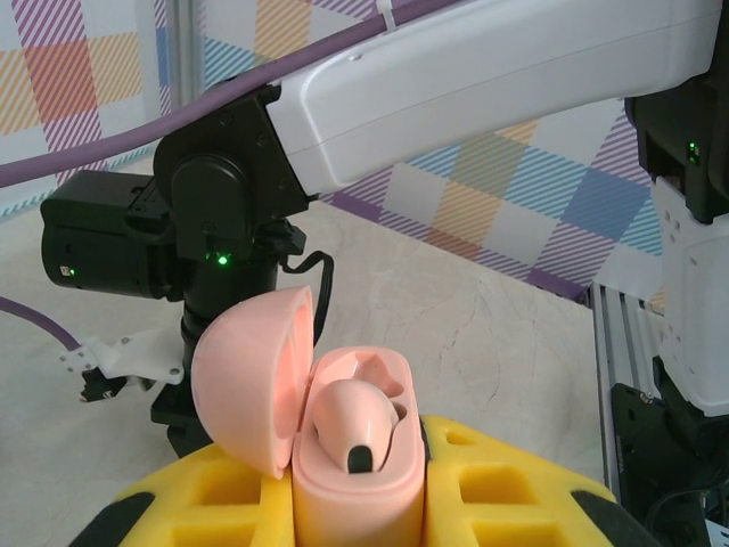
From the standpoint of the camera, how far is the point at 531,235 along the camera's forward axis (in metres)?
0.689

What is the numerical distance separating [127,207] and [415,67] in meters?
0.160

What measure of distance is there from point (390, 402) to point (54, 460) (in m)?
0.369

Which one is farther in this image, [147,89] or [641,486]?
[147,89]

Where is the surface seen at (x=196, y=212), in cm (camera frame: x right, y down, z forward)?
(-7.5, -2.9, 20.7)

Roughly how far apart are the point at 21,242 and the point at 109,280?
0.352m

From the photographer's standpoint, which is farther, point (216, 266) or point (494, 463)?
point (216, 266)

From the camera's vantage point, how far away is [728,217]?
22.1cm

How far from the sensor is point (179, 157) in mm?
202

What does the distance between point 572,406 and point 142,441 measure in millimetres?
426

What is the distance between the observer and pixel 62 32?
1.767ft

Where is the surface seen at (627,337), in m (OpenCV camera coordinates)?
(0.363, 0.085, 0.598)

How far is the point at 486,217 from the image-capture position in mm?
699

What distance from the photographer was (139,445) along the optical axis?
1.164 ft

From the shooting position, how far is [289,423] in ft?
0.225

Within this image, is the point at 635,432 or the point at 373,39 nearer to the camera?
the point at 373,39

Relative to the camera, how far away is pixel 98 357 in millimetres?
285

